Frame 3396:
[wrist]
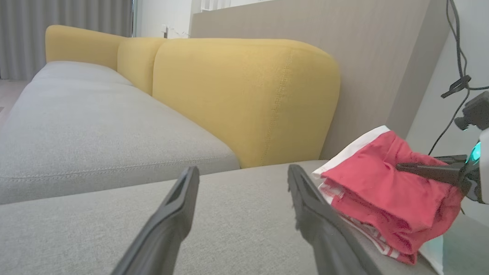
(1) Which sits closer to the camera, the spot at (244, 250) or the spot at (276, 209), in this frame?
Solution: the spot at (244, 250)
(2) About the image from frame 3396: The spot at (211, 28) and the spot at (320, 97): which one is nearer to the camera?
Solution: the spot at (320, 97)
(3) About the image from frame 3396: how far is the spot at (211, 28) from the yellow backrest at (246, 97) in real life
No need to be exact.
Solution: 1.02 m
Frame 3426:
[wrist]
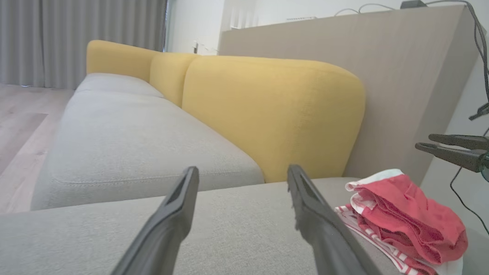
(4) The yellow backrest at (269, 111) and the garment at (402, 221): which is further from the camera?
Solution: the yellow backrest
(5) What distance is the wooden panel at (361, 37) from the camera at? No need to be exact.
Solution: 0.82 m
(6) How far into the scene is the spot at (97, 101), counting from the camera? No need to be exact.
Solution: 0.98 m
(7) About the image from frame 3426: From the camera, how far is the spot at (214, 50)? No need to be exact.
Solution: 1.89 m
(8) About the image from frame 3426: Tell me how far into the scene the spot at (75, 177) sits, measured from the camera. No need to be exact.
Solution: 0.43 m
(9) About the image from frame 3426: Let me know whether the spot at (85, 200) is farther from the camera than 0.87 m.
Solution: nope
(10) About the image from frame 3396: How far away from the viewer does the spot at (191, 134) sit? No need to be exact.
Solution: 0.67 m
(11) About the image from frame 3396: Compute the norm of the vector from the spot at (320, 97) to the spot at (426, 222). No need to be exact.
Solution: 0.49 m
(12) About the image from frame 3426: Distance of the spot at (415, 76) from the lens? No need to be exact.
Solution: 0.68 m
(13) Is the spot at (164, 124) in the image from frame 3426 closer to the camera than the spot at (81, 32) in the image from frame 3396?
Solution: yep
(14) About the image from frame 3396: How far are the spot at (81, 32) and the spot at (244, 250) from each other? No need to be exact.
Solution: 2.82 m
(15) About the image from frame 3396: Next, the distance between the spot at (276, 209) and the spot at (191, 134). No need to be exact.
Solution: 0.42 m
